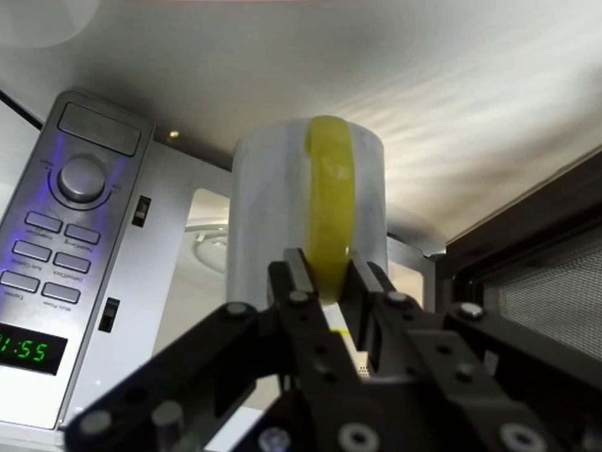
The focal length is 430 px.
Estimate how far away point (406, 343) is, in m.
0.10
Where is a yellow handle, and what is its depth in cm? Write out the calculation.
Position in the image: (328, 140)
Opposite edges: (329, 303), (330, 116)
Size in the image = sqrt((330 - 329)^2 + (303 - 116)^2) = 187 px
Physical size ≈ 7.3 cm
Distance from the camera = focal length * physical size / size in the image = 430 * 7.3 / 187 = 16.8 cm
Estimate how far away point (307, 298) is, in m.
0.12
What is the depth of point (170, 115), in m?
0.37
